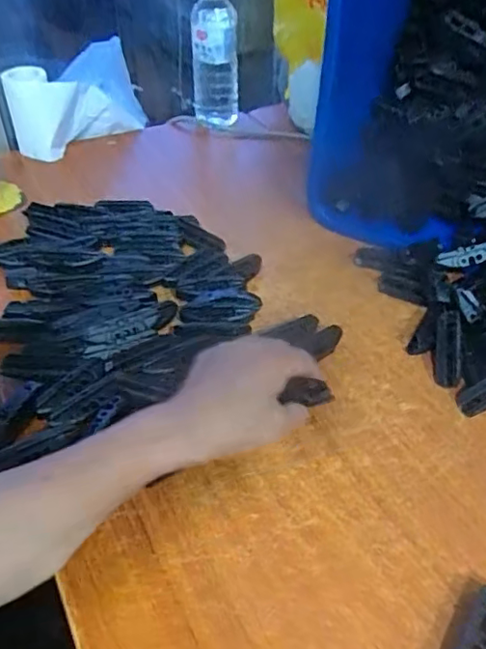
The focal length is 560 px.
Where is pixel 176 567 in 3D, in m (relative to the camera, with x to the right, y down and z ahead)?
(-0.044, 0.161, 0.371)

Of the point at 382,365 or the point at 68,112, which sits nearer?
the point at 382,365

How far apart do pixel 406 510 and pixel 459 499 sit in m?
0.043

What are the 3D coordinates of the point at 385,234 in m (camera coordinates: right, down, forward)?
(0.169, -0.107, 0.668)

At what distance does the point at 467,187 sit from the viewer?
633 mm

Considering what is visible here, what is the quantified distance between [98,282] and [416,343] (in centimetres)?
32.4

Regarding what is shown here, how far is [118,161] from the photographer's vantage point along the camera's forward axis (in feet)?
2.953

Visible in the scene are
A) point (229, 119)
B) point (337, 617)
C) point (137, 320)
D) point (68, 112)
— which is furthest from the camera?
point (229, 119)

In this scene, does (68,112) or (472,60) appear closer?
(472,60)

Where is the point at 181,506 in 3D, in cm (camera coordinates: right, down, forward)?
(-4.4, 13.2, 40.8)

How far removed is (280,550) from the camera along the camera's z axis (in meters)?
0.380

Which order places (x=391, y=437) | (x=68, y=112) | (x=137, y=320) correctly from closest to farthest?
(x=391, y=437), (x=137, y=320), (x=68, y=112)

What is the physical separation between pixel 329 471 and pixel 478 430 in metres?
0.138

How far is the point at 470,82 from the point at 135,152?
0.502 metres

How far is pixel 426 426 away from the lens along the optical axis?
469mm

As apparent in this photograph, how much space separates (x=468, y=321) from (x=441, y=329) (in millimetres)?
37

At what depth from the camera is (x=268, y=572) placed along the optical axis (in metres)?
0.369

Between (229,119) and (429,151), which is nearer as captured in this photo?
(429,151)

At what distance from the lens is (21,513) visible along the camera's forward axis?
352 millimetres

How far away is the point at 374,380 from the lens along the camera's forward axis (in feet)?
1.681

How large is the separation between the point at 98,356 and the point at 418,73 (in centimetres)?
49.5

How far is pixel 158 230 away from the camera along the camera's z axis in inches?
26.13

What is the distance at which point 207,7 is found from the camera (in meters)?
0.866
